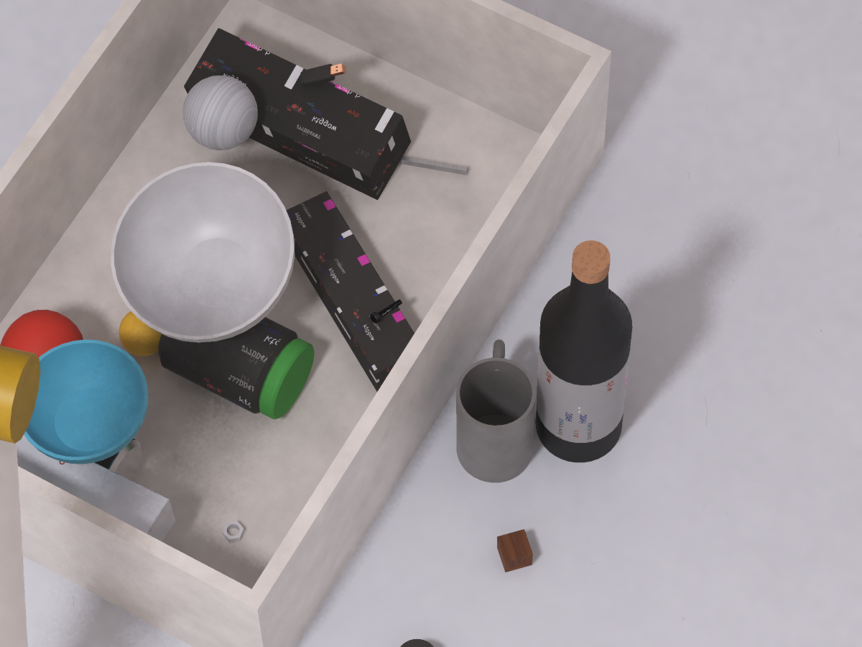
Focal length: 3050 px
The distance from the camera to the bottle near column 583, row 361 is 8 ft.
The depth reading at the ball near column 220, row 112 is 9 ft.
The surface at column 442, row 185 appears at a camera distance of 9 ft.
